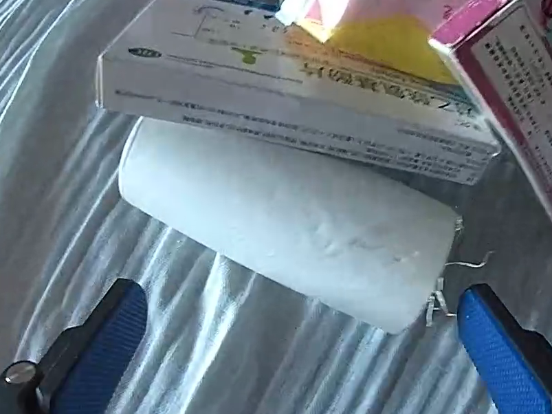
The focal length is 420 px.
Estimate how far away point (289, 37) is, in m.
0.123
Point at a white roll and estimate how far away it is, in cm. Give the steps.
Pixel: (324, 227)
Edge pixels: (255, 271), (308, 152)
Size in pixels = sqrt((308 - 255)^2 + (271 - 152)^2) = 130 px
Real size ≈ 3.7 cm
Depth = focal length * real size / size in pixels = 420 * 3.7 / 130 = 12.0 cm
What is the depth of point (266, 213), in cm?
11.2
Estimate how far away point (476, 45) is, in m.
0.099
